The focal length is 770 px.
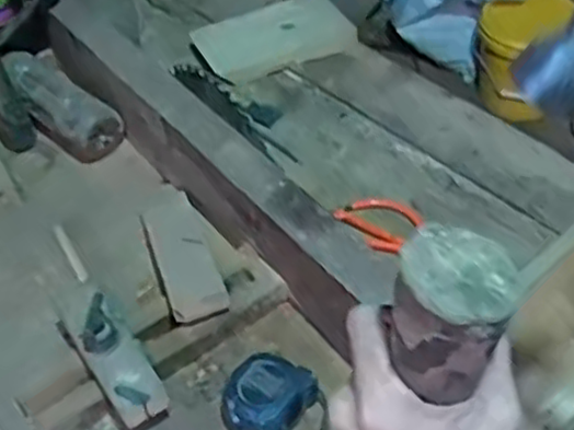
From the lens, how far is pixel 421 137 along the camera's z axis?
0.888 m

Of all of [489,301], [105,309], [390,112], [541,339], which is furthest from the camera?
[390,112]

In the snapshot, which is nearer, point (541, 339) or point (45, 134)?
point (541, 339)

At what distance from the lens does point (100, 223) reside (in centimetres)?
80.3

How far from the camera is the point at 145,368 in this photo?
624 millimetres

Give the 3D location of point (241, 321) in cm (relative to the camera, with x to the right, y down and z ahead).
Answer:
(-4.2, 9.7, 70.5)

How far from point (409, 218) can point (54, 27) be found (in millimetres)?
484

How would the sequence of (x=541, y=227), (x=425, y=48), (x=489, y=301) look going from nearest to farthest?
(x=489, y=301) → (x=541, y=227) → (x=425, y=48)

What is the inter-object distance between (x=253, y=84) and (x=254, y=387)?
452mm

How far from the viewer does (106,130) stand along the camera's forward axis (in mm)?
873

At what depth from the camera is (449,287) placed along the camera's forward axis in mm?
287

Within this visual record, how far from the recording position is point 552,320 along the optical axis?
0.579 metres

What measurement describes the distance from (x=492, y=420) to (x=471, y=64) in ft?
6.274

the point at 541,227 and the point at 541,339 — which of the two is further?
the point at 541,227

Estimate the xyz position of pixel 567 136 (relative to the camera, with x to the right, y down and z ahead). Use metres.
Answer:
(0.720, -0.202, 1.957)

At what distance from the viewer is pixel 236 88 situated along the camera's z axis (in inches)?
37.35

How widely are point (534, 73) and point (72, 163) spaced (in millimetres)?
683

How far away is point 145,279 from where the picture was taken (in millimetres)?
758

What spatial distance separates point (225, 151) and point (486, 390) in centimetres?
42.7

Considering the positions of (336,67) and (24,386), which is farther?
(336,67)

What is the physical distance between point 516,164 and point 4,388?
563mm

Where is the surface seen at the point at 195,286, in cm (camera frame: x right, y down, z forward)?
(-8.1, 6.4, 68.8)

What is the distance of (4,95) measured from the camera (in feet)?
2.830
